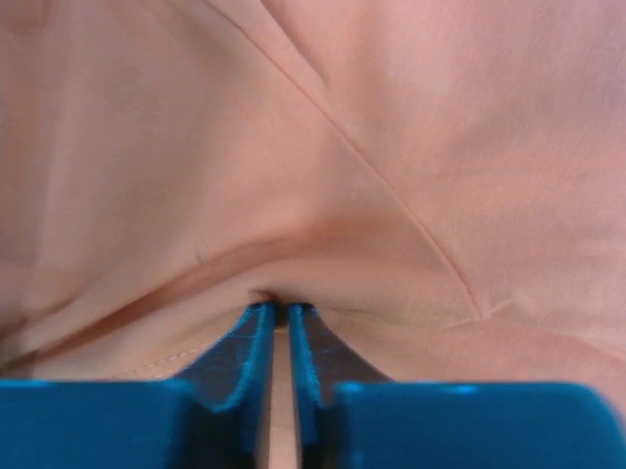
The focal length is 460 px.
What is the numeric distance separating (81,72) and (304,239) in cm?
9.2

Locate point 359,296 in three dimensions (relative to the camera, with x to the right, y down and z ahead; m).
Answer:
(0.014, 0.019, 0.141)

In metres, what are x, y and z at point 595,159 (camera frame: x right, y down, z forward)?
(0.085, -0.023, 0.142)

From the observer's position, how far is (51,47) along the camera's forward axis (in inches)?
5.73

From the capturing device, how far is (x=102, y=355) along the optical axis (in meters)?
0.152

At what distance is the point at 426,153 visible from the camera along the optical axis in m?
0.139

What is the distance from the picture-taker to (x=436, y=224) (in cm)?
13.9

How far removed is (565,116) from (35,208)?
17.3 cm

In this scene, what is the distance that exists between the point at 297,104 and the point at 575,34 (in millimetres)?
87

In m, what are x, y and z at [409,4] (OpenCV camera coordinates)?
(0.030, -0.071, 0.141)

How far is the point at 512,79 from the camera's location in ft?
0.469

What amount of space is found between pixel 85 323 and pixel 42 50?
0.303ft

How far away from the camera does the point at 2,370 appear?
0.155 metres

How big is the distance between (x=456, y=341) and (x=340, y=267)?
44 mm

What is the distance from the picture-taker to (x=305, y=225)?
143mm

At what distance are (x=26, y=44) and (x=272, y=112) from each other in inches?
3.40

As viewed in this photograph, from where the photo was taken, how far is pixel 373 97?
141 mm

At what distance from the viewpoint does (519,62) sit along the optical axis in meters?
0.143
